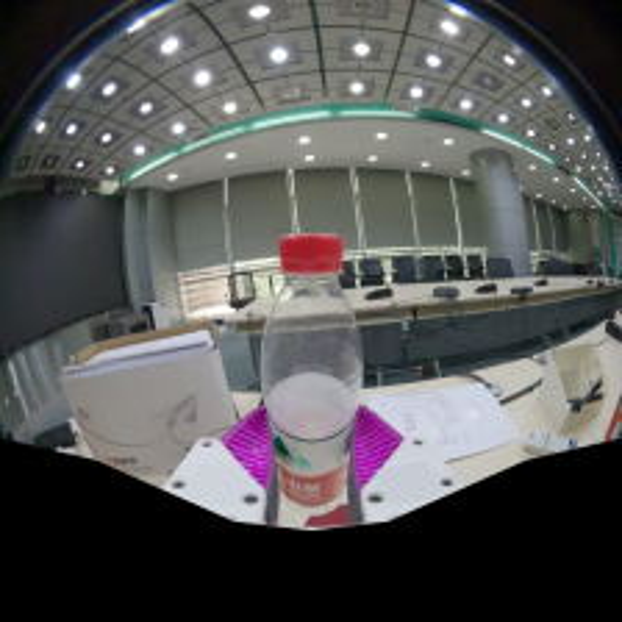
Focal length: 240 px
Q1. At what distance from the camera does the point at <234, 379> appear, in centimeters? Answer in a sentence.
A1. From the viewpoint of this photo, the point at <234, 379> is 240.6 cm away.

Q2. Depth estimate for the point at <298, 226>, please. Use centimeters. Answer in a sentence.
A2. The point at <298, 226> appears at a camera distance of 475.0 cm.

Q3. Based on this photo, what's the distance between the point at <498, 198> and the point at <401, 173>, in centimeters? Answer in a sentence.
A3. Going straight from the point at <498, 198> to the point at <401, 173> covers 248.8 cm.

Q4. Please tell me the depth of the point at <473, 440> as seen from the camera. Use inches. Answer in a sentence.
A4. The estimated depth of the point at <473, 440> from the camera is 12.0 in.

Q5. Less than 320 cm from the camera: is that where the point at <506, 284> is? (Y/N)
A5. Y.

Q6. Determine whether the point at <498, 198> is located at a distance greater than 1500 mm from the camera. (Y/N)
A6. Y.

